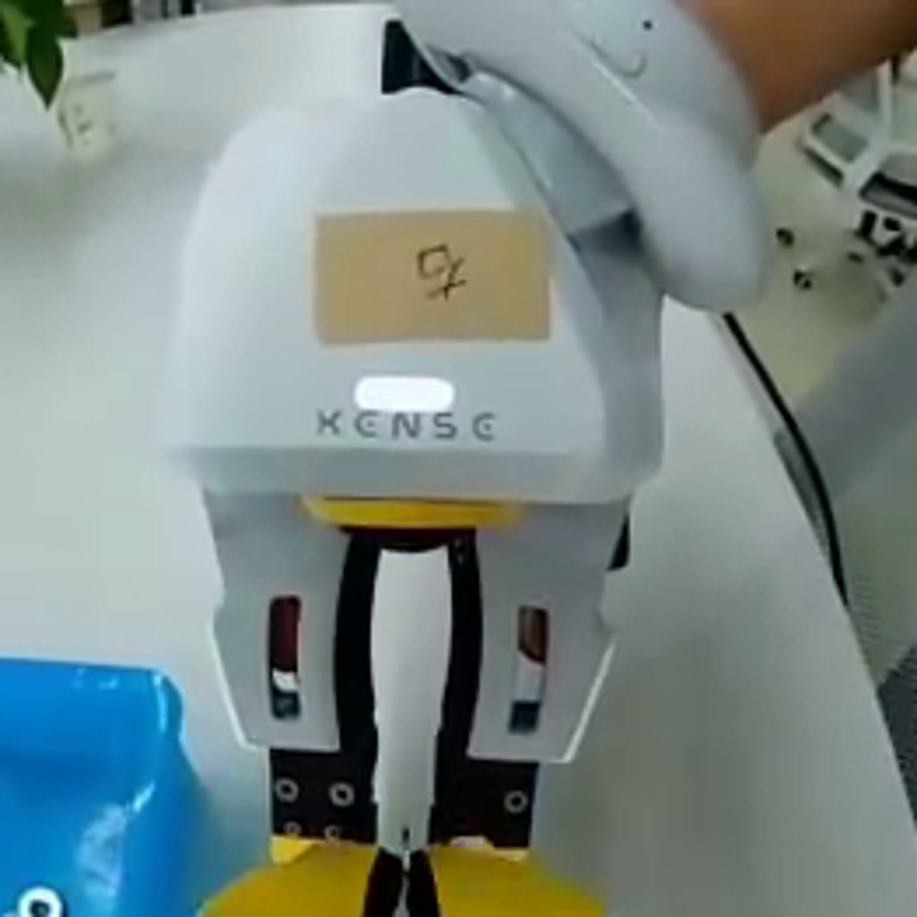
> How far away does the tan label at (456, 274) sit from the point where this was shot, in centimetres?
7.7 cm
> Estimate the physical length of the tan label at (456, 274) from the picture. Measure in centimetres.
2.5 cm
